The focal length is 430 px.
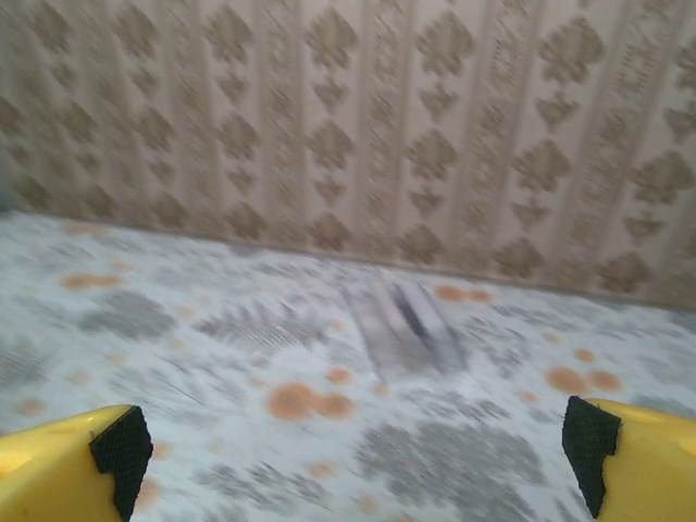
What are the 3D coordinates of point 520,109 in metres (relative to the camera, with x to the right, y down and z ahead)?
(0.208, -0.186, 0.519)

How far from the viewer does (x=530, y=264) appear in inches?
24.11

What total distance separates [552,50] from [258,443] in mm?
520

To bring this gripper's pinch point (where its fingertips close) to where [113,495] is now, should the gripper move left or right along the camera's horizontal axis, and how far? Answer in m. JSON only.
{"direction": "left", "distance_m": 0.047}

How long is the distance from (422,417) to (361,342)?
11.7cm

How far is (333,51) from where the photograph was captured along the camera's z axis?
21.22 inches

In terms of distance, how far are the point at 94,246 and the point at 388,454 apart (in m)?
0.553

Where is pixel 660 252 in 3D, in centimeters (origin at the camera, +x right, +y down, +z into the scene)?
(41.3, -1.0, 56.1)

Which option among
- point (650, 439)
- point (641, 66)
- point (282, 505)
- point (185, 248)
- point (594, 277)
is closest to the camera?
point (650, 439)

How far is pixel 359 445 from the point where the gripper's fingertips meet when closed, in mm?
299

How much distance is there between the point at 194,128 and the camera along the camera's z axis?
63.5 cm

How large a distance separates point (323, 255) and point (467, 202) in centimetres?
23.0

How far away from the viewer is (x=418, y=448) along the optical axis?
0.365 meters

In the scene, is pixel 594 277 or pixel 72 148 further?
pixel 72 148

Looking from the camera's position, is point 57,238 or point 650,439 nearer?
point 650,439

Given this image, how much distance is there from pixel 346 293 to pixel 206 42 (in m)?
0.388

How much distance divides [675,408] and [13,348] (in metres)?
0.685

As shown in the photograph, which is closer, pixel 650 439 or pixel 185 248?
pixel 650 439

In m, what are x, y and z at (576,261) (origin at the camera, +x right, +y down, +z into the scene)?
(0.317, 0.001, 0.593)

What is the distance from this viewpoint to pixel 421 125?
55.6 cm

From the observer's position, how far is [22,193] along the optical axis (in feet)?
2.559

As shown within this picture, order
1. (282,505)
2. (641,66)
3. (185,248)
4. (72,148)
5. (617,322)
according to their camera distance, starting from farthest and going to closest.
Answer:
(72,148)
(185,248)
(617,322)
(641,66)
(282,505)

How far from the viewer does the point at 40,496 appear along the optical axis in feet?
0.207

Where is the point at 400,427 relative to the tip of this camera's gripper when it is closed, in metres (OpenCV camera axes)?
(0.043, 0.115, 0.289)

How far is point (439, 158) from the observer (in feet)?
1.873

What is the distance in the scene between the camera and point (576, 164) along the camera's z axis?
0.533m

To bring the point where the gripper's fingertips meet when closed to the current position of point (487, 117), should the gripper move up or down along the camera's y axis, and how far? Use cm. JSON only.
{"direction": "up", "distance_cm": 21.5}
